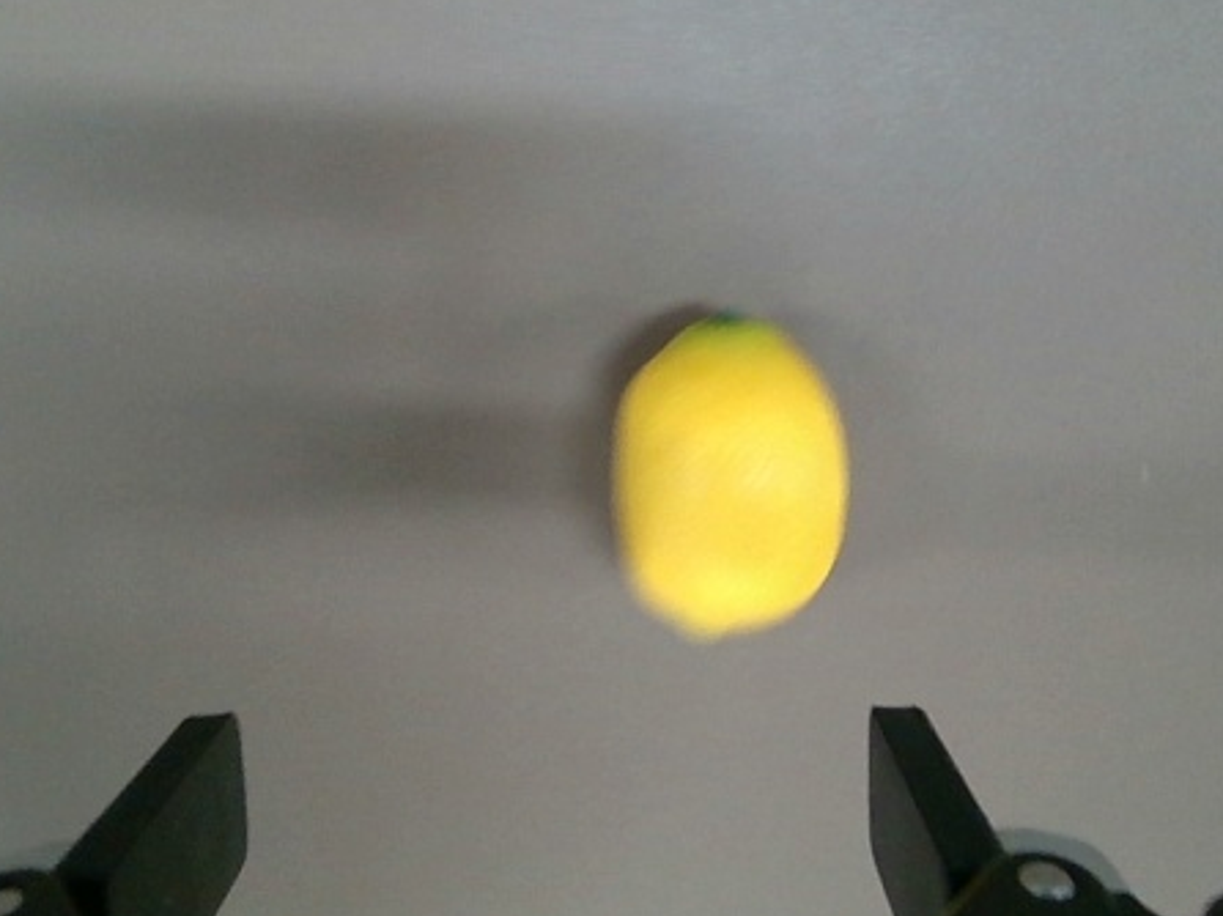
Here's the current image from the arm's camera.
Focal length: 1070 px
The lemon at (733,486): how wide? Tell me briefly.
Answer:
Just about 5.9 centimetres.
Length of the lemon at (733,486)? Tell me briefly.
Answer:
around 8.4 centimetres
